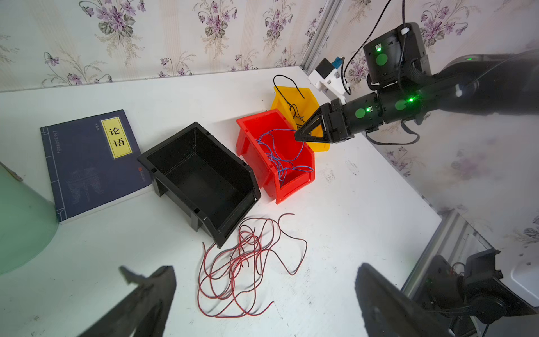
If the camera wanted to lean toward the dark blue book, which way would it lean, right or left? Format: JSON Answer: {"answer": "left"}
Seen from the wrist camera, if the arm fetches the dark blue book and brings it back to the gripper's starting point, is the trip back a move to the left? Format: JSON Answer: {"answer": "no"}
